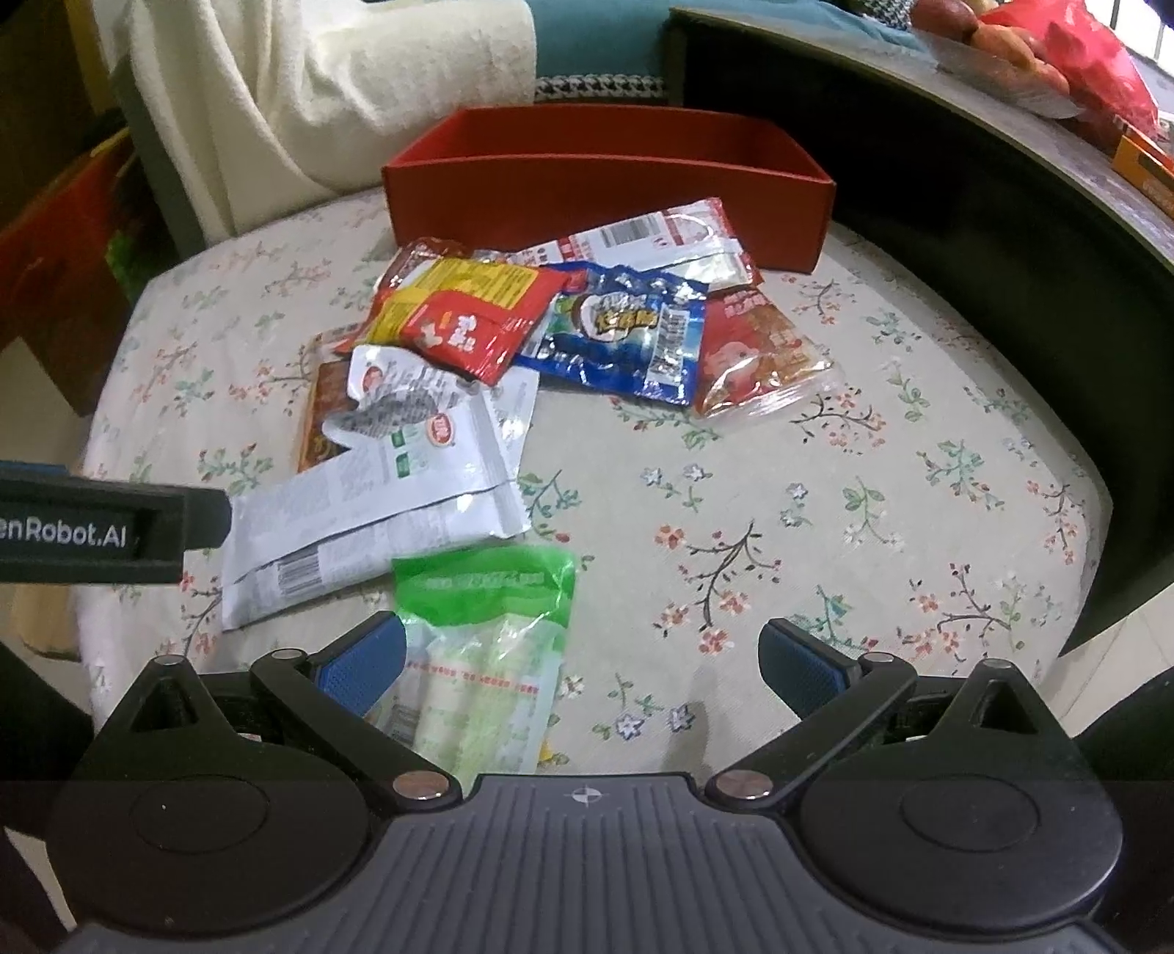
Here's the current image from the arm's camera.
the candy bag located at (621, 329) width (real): 76 mm.
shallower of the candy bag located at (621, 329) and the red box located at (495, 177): The candy bag.
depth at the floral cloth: 223 mm.
